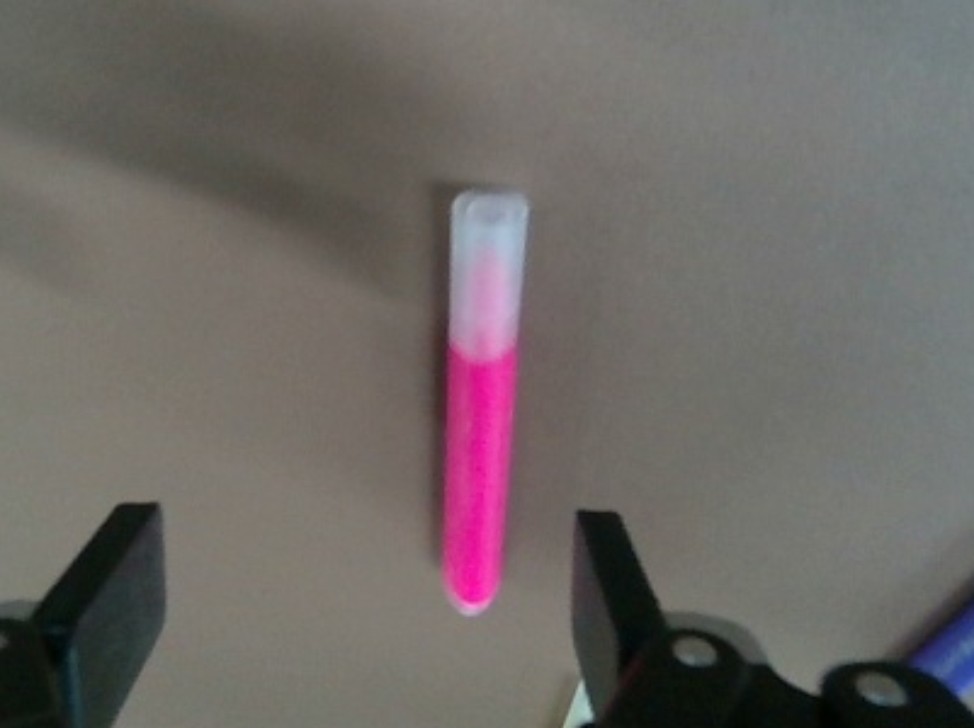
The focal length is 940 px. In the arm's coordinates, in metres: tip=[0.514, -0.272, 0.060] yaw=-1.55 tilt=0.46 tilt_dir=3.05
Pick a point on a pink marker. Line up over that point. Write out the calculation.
Pink marker: at (482, 411)
Where the gripper would land: (394, 349)
Offset right in the image ≈ 0.021 m
Offset up in the image ≈ -0.013 m
Image right, in the arm's axes = (cos(yaw), sin(yaw)) = (cos(-1.55), sin(-1.55)) = (0.021, -1.000)
Image up, in the arm's axes = (-sin(yaw), cos(yaw)) = (1.000, 0.021)
Move = offset right × image right + offset up × image up = 0.021 × (0.021, -1.000) + (-0.013) × (1.000, 0.021) = (-0.013, -0.021) m
New position = tip + move = (0.514, -0.272) + (-0.013, -0.021) = (0.501, -0.293) m
Distance to move = √((-0.013)² + (-0.021)²) = 0.025 m
Lined up to begin with (within 0.02 m)? 0.025 ≥ 0.02, so no
